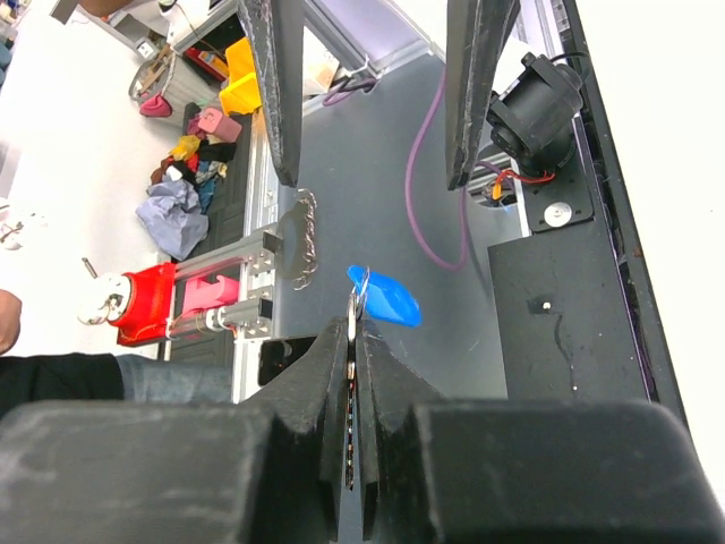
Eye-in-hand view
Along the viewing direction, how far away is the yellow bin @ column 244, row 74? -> Approximately 35.4 inches.
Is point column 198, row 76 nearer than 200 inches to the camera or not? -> Yes.
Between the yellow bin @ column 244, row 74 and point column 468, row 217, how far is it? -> Approximately 23.4 inches.
